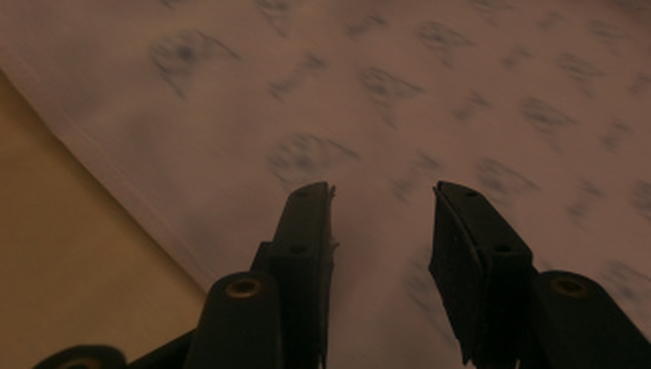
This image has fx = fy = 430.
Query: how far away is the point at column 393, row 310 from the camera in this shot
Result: Approximately 136 millimeters.
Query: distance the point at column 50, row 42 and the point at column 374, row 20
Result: Approximately 140 millimeters.
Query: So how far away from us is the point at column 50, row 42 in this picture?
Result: Approximately 160 millimeters.
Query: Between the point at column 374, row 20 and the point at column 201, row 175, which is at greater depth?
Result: The point at column 374, row 20.
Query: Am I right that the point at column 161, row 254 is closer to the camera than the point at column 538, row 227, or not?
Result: Yes.
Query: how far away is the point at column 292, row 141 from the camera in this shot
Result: Approximately 168 millimeters.
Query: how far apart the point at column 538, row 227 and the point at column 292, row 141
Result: Approximately 109 millimeters.
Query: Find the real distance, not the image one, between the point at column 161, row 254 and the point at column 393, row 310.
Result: Approximately 74 millimeters.
